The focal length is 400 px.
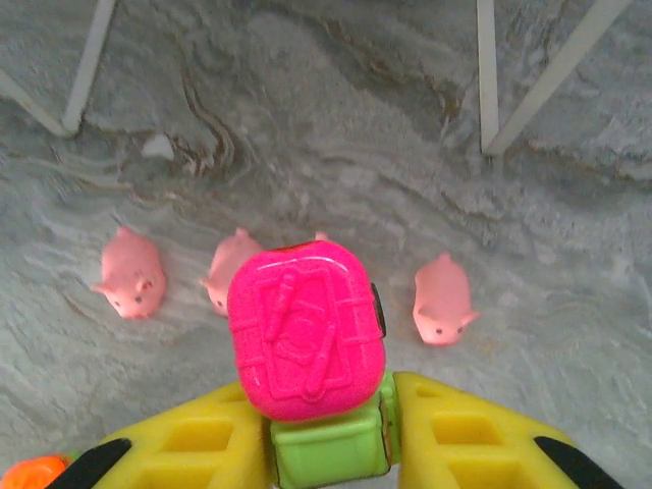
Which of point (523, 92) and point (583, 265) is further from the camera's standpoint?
point (523, 92)

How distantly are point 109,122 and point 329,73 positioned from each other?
0.508 feet

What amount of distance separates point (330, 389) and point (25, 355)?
0.239m

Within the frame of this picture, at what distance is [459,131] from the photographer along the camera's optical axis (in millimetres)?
267

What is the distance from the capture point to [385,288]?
23.7cm

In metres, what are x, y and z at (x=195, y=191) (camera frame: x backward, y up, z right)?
(-0.255, 0.035, -0.085)

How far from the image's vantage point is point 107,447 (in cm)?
6.2

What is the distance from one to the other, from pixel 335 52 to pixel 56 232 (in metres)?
0.222

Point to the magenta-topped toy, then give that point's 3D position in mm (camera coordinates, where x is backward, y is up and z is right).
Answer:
[306,331], at (-68, -15, -4)

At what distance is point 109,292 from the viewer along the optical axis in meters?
0.210

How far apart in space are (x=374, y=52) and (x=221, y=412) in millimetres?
276

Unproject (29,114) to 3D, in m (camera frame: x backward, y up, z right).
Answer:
(-0.271, 0.090, -0.205)

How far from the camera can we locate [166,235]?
0.808 feet

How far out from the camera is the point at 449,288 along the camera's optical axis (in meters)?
0.211

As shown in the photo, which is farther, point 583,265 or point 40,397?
point 583,265

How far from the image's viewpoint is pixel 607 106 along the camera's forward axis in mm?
272

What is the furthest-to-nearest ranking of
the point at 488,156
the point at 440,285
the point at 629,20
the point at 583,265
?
the point at 629,20 → the point at 488,156 → the point at 583,265 → the point at 440,285

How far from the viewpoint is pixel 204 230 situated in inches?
9.74
